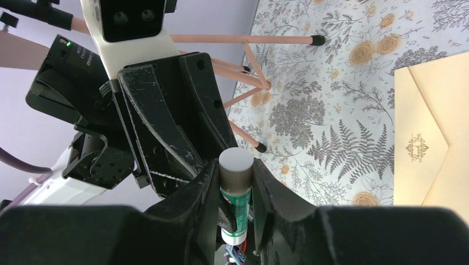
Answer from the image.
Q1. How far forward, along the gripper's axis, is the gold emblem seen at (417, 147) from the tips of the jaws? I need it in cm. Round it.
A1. The gold emblem seen at (417, 147): 10 centimetres.

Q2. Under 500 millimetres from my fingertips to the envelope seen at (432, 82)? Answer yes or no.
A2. Yes

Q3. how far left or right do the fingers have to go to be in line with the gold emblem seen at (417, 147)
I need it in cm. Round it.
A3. Something like 23 centimetres right.

